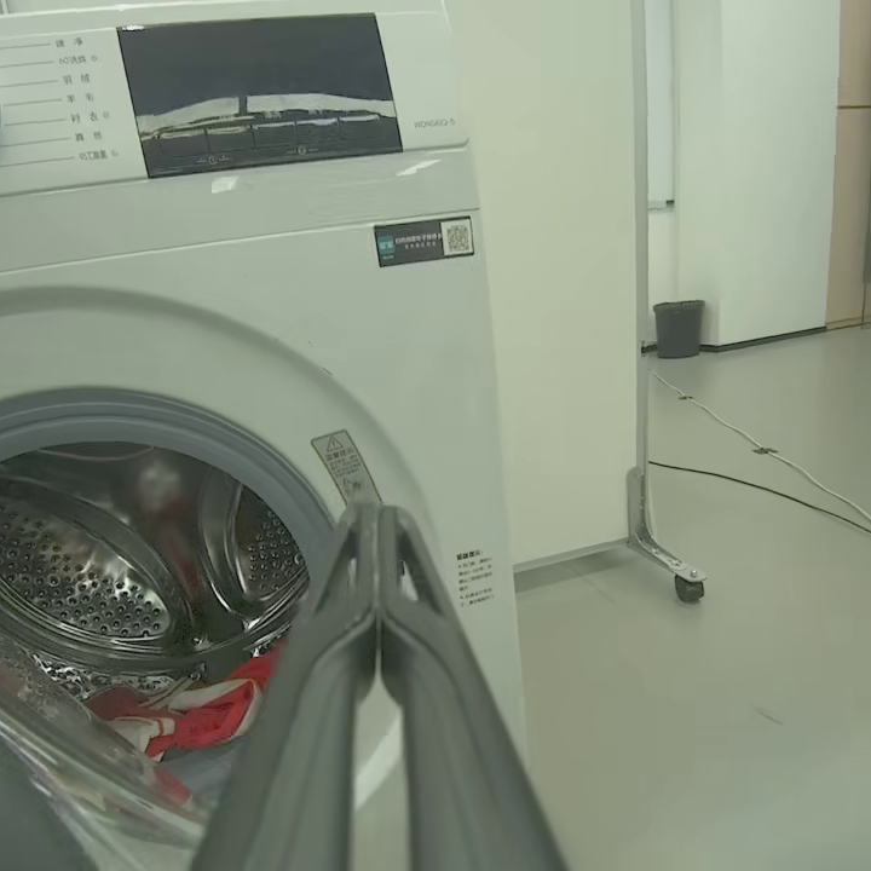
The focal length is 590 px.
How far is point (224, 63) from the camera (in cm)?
26.3
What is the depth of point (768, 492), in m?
1.321
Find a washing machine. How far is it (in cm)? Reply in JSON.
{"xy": [55, 255], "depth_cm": 25.6}
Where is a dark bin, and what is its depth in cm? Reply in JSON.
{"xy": [679, 316], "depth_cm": 249.9}
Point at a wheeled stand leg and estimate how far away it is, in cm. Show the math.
Location: (641, 536)
Opposite edges: (627, 493), (691, 601)
Size in pixels = √((691 - 627)² + (601 - 493)²) = 126 px
Physical size ≈ 21.3 cm
Depth = focal length · physical size / size in pixels = 590 · 21.3 / 126 = 99.7 cm
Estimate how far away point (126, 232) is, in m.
0.266
